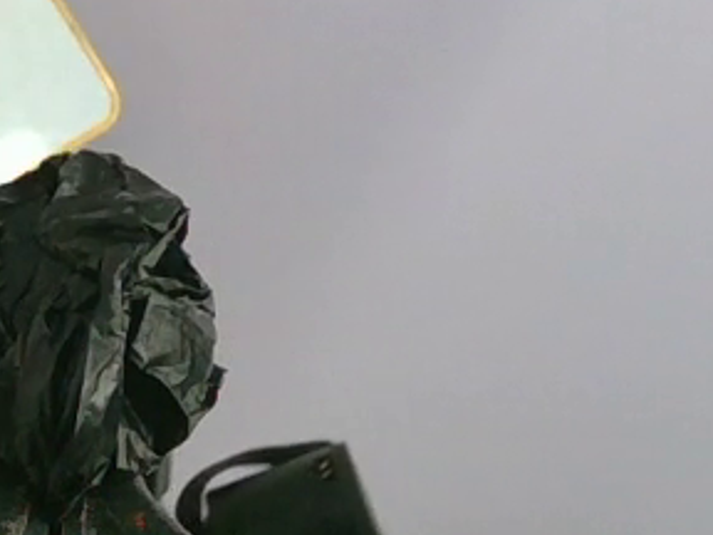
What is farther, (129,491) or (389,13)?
(389,13)

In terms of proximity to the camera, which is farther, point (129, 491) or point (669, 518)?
point (669, 518)

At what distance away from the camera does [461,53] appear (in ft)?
2.697

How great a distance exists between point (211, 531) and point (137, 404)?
29.1 centimetres

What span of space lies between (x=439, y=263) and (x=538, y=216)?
0.253 ft

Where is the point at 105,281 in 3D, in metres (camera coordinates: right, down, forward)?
(-0.029, 0.002, 0.119)

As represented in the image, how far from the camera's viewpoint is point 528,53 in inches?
32.35

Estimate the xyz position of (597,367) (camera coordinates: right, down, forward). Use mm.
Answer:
(168, 73, 826)

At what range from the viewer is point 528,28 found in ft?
2.694

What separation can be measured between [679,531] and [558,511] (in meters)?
0.083

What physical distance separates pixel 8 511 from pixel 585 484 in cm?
76.9

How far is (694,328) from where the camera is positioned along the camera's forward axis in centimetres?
82.4

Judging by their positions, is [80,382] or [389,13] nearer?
[80,382]

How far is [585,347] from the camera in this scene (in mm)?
825

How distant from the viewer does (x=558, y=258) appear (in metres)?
0.824

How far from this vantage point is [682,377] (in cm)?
82.5

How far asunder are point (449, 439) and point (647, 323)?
0.162 m

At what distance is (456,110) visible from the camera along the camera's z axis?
2.699 ft

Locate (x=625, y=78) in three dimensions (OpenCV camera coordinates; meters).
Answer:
(0.184, -0.134, 0.821)

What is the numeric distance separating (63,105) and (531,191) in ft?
1.129

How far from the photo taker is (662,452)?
0.827m
